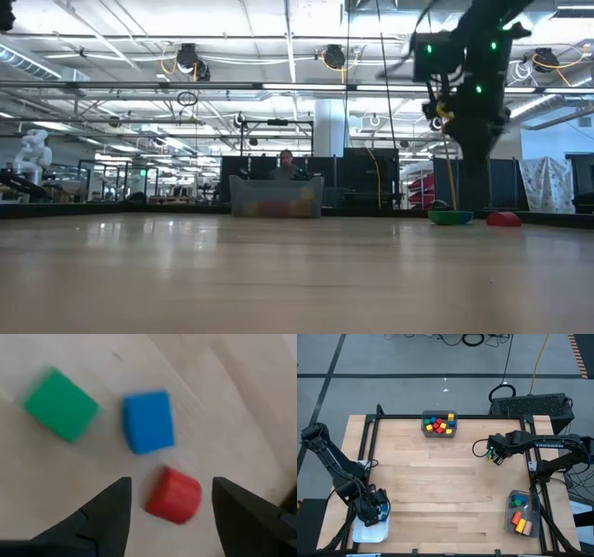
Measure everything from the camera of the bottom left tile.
How much is the width of the red block located at (175, 495)? Answer in a sentence.
=> Side to side, the width of the red block located at (175, 495) is about 36mm.
Determine the distance from the green cube located at (60, 404) to the blue cube located at (149, 421). Answer in a sentence.
=> The straight-line distance between the green cube located at (60, 404) and the blue cube located at (149, 421) is 56mm.
Which is closer to where the photo was taken from, the red block located at (175, 495) or the green cube located at (60, 404)? Answer in a sentence.
=> Out of the red block located at (175, 495) and the green cube located at (60, 404), closest to the camera is the green cube.
